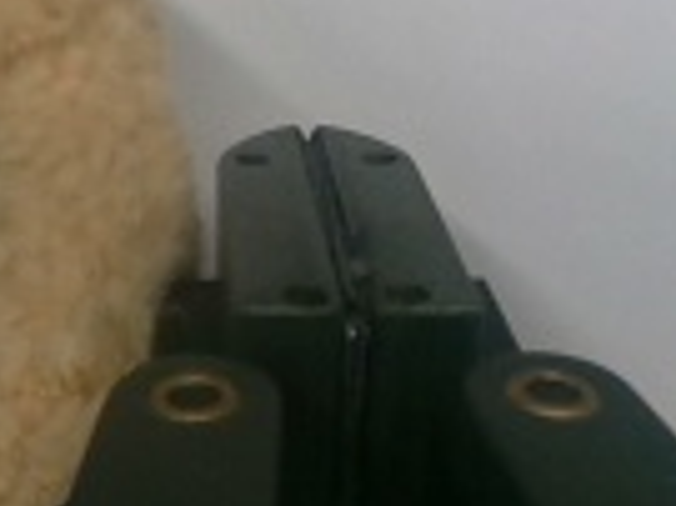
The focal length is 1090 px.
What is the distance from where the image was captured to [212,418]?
6.8cm

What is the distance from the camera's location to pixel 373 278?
3.12 inches

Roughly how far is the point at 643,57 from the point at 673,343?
0.118 feet

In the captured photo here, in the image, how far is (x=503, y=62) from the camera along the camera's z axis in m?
0.13

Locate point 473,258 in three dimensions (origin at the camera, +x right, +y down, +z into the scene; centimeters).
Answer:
(1.4, 0.0, 12.3)

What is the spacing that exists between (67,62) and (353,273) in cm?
3.5

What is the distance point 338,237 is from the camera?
0.09 m

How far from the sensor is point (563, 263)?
0.12m

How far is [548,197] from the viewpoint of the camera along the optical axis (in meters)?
0.13

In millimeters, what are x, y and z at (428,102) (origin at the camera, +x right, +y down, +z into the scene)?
(10, -18, 130)

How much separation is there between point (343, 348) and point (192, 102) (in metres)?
0.06

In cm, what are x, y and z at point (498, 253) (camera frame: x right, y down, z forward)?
(1.7, 0.0, 12.4)

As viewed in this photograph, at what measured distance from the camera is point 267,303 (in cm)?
7.5

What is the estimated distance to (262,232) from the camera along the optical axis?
84 millimetres

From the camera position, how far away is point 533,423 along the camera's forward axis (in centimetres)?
6.9

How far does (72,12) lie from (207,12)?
0.116 feet
